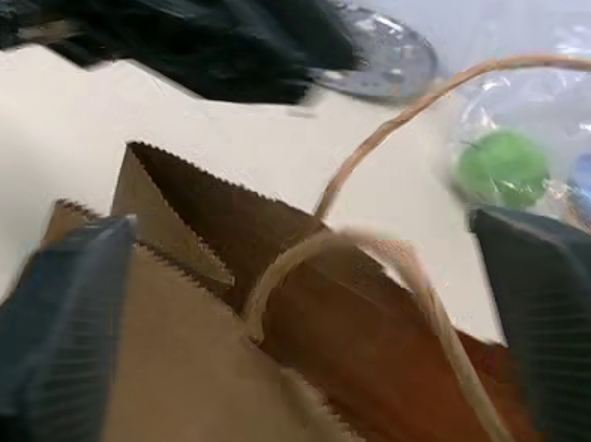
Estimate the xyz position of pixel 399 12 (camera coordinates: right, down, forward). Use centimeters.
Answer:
(13.8, -27.7, 77.5)

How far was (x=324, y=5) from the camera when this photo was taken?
0.527 ft

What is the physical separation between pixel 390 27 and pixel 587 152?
0.295 meters

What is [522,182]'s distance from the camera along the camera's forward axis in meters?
0.516

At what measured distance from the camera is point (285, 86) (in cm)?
14.1

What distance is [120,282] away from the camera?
0.094m

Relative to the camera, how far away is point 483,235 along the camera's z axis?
0.106 metres

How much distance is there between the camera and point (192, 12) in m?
0.143

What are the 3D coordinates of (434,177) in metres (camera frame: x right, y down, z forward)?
(0.129, -0.042, 0.563)

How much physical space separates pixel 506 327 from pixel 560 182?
493mm

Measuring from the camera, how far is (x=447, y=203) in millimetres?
539

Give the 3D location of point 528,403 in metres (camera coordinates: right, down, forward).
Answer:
(0.034, 0.027, 0.092)

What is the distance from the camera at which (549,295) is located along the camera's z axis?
8.4 cm

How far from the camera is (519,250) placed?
0.305 feet
